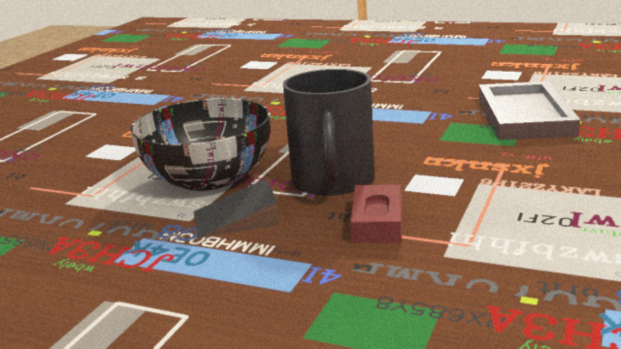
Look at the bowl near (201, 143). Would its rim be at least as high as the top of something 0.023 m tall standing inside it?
yes
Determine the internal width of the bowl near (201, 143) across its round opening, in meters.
0.122
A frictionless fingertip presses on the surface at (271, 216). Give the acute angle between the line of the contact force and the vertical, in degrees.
90
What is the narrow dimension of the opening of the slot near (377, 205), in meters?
0.019
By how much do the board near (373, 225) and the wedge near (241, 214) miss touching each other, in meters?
0.060
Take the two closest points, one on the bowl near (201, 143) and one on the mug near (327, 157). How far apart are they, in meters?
0.017
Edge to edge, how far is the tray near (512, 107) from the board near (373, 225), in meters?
0.171
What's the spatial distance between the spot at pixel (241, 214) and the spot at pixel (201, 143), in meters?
0.071
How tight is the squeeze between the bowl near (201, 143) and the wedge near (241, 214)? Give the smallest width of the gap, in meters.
0.019
